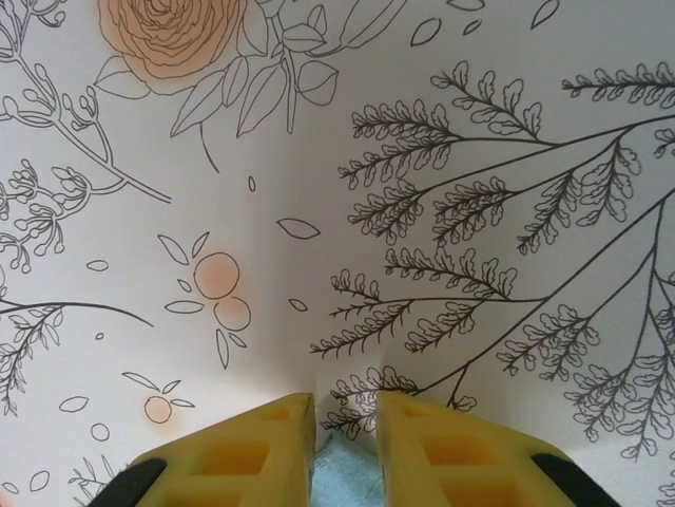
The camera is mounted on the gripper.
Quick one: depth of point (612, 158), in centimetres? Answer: 7.5 cm
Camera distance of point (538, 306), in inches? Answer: 3.2 in
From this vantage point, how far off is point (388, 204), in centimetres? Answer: 8.7 cm
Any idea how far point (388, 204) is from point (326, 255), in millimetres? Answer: 18 mm
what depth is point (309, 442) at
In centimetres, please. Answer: 8.2 cm
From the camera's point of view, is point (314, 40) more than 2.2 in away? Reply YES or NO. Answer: YES
